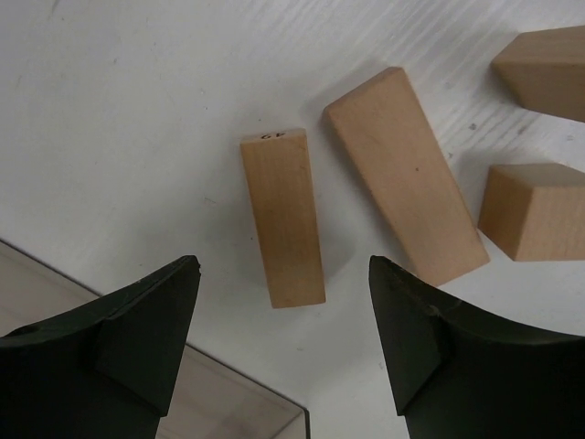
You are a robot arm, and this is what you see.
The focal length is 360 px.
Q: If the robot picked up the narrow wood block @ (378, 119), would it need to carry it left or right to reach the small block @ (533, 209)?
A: Right
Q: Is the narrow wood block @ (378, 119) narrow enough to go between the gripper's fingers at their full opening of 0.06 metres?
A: Yep
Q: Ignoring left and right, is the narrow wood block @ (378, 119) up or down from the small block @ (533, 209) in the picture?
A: Up
